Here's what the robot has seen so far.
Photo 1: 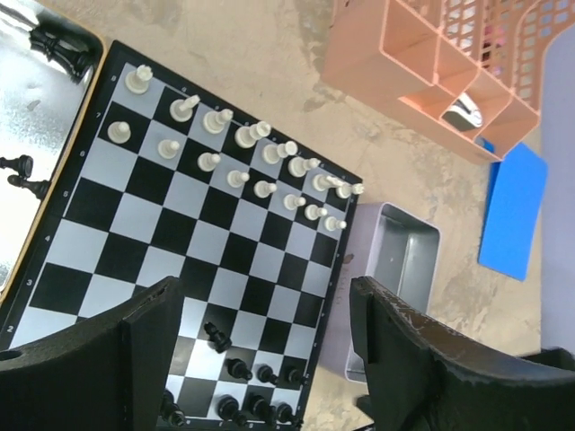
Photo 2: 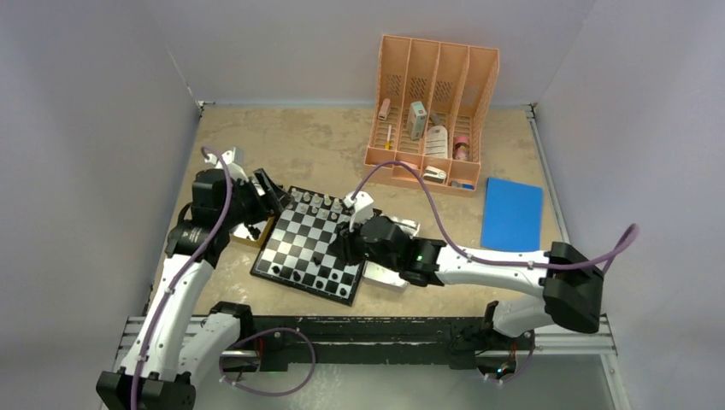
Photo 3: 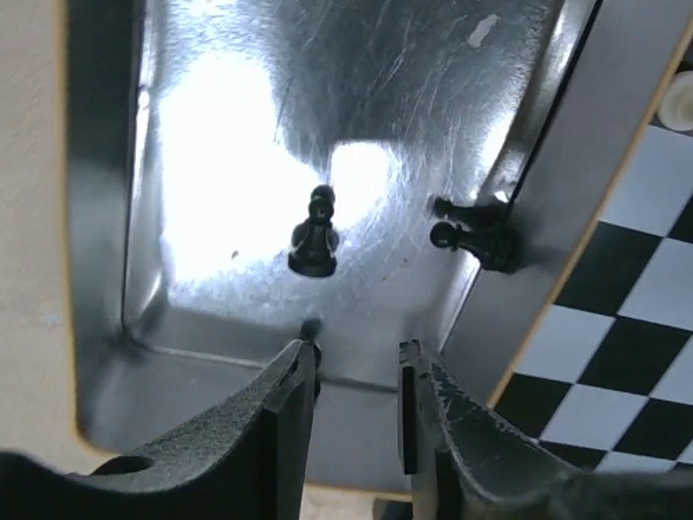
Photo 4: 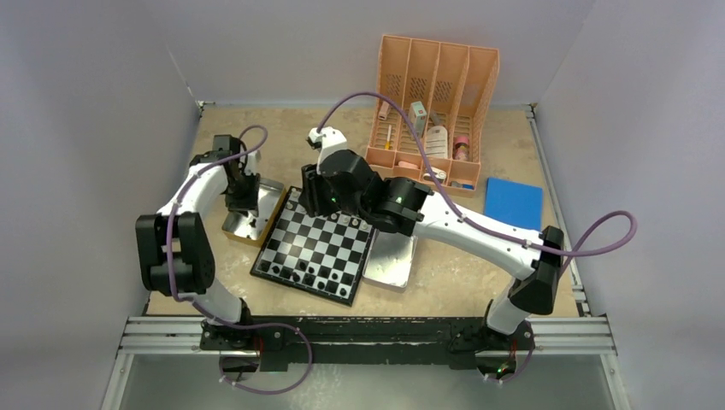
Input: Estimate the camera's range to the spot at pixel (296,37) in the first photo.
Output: 41.3 cm
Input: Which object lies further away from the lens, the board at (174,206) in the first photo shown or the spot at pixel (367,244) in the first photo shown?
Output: The spot at pixel (367,244) in the first photo shown
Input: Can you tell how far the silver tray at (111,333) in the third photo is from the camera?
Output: 20.2 cm
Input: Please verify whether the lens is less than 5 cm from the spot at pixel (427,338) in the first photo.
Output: No
